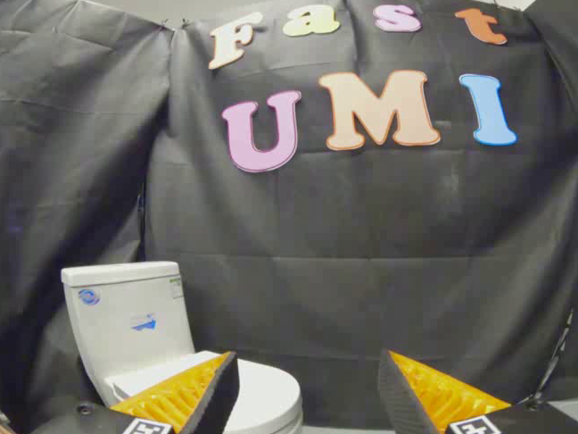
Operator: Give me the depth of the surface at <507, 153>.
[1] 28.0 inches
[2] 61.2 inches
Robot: 1
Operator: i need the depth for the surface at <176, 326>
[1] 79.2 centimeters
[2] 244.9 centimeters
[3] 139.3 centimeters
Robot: 1
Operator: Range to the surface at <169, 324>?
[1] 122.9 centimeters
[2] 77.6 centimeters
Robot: 2
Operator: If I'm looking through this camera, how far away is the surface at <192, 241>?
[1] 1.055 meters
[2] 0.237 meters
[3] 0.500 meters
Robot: 1
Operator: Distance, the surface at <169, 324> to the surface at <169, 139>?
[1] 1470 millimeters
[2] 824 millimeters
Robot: 2
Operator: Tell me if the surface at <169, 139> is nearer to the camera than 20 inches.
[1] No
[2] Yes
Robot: 1
